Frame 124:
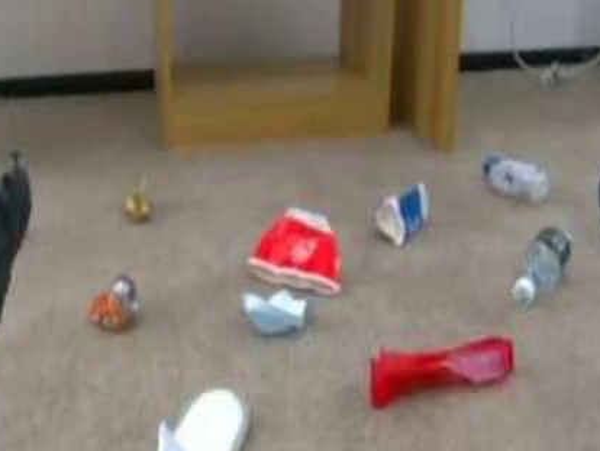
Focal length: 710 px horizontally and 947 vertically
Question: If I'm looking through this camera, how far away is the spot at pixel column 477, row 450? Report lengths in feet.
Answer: Roughly 2.8 ft from the viewpoint.

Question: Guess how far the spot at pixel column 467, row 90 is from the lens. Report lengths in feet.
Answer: Approximately 7.1 ft.

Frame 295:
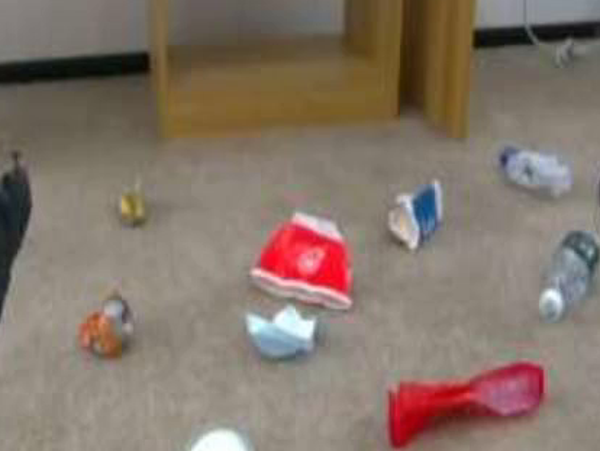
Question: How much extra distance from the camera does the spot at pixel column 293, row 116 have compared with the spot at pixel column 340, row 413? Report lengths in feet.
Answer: Estimated 2.5 ft.

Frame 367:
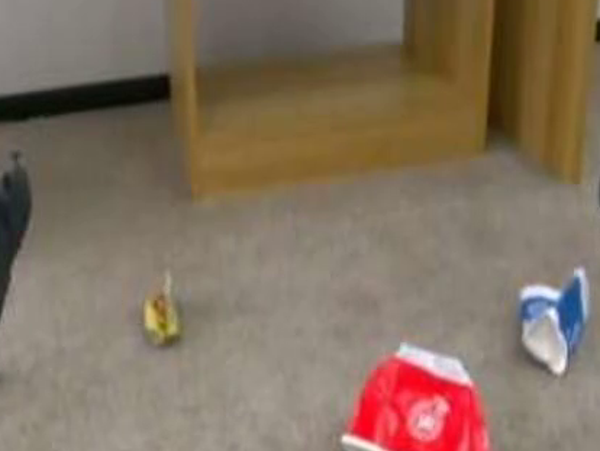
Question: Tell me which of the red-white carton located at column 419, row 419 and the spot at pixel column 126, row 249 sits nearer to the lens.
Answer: The red-white carton located at column 419, row 419 is nearer.

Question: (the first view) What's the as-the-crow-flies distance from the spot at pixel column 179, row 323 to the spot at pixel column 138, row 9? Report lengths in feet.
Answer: Estimated: 3.8 ft.

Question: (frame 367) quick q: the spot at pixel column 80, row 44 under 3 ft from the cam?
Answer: No

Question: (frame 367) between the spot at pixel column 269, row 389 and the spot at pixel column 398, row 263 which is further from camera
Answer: The more distant is the spot at pixel column 398, row 263.

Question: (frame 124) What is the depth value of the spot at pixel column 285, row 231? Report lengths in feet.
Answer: Its depth is about 3.9 ft.

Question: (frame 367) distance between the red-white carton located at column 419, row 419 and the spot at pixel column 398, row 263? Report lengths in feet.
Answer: The distance is about 1.1 ft.

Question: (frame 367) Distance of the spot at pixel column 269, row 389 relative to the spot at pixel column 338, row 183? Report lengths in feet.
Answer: 1.6 ft or so.

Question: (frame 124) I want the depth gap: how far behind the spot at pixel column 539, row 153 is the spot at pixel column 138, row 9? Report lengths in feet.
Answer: The spot at pixel column 138, row 9 is 1.0 ft farther back.

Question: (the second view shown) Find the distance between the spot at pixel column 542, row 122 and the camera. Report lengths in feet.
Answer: Looks like 5.6 ft.

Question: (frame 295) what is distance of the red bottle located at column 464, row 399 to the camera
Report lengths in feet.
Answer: About 2.8 ft from the camera.

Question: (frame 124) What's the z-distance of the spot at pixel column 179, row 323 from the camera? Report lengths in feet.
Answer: About 3.5 ft.

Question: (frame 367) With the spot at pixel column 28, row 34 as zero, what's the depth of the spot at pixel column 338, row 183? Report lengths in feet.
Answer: Looks like -0.8 ft.

